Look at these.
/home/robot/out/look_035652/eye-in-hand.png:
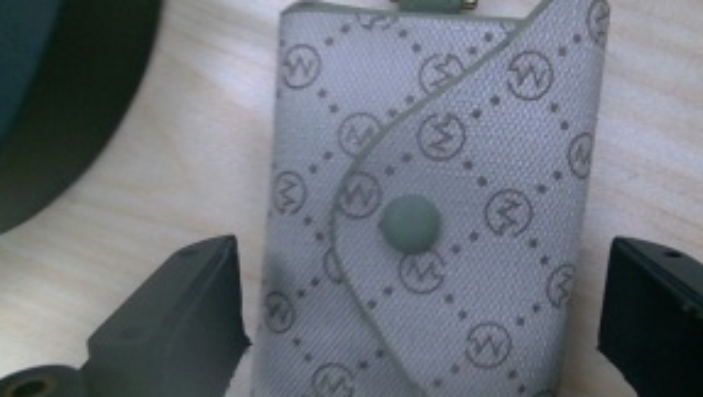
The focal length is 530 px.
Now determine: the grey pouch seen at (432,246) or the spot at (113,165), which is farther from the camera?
the spot at (113,165)
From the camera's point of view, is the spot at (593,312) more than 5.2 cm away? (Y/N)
Y
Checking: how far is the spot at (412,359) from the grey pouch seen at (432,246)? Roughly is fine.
about 2 cm
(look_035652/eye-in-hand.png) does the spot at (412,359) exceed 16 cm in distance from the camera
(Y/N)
N
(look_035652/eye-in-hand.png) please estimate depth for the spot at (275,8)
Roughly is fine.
about 12 cm
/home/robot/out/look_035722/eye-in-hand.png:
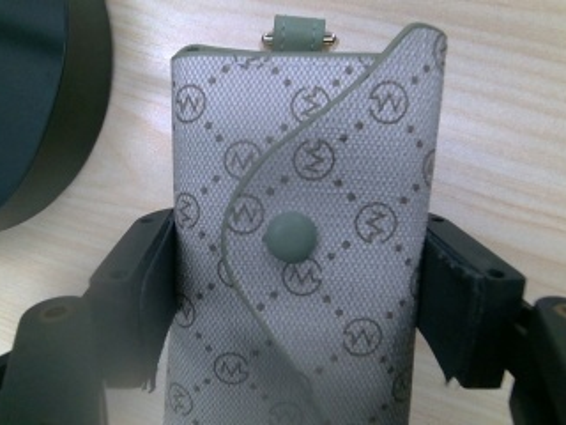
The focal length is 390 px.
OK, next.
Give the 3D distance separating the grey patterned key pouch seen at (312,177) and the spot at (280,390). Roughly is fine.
about 5 cm
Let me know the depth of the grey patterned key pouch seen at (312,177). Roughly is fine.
about 8 cm
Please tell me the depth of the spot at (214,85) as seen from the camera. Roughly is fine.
about 8 cm
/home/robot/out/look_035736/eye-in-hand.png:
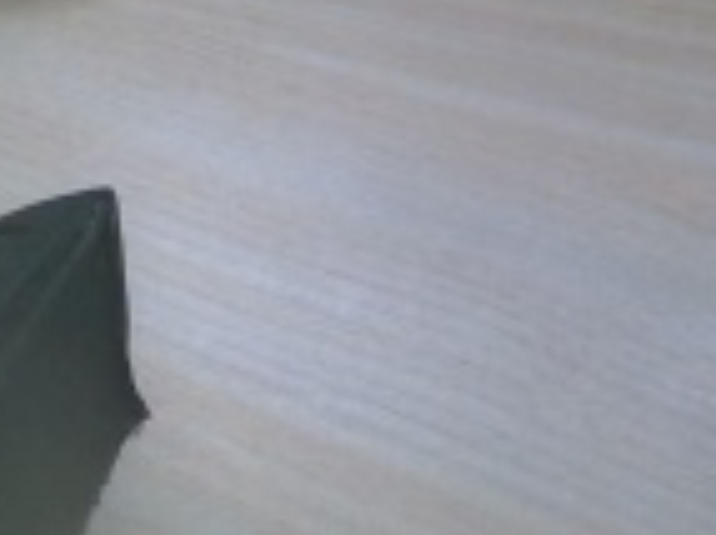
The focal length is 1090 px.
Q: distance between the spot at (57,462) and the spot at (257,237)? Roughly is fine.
about 8 cm
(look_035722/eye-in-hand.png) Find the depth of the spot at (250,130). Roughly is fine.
about 8 cm
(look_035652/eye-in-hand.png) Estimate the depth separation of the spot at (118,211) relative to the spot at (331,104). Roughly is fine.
about 3 cm
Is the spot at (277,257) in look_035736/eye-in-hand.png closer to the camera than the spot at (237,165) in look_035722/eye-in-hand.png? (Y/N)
N
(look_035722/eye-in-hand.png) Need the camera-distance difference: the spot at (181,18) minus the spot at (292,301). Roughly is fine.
about 6 cm
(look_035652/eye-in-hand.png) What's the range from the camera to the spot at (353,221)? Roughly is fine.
about 9 cm
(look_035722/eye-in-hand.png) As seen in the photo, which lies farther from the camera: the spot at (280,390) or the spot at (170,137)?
the spot at (170,137)
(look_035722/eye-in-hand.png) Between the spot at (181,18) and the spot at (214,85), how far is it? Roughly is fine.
about 9 cm
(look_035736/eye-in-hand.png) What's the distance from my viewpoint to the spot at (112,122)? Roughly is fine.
about 18 cm
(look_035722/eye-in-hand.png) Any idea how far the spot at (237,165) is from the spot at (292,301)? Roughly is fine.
about 3 cm
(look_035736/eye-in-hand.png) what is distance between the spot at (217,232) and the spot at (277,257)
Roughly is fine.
about 1 cm
